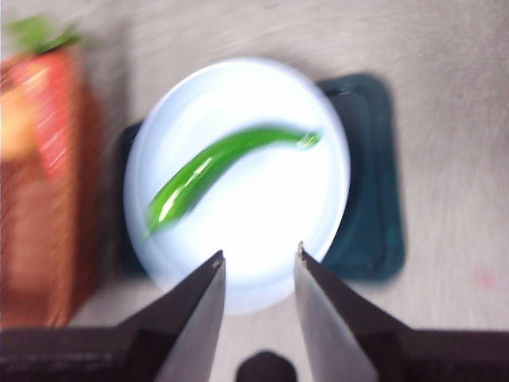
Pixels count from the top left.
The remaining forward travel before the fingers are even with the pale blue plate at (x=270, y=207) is 14.9 centimetres.
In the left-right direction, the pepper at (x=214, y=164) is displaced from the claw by 3.7 centimetres left.
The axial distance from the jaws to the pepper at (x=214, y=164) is 16.0 centimetres.
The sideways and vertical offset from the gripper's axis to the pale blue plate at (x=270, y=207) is 0.8 centimetres right and 4.5 centimetres down.
